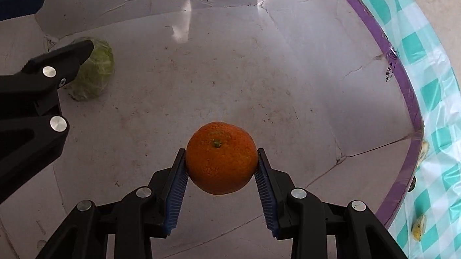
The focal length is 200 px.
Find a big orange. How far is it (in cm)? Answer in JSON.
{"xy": [221, 154], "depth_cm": 9.7}
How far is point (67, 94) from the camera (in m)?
0.153
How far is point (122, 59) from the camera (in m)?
0.183
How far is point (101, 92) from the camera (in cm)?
16.5
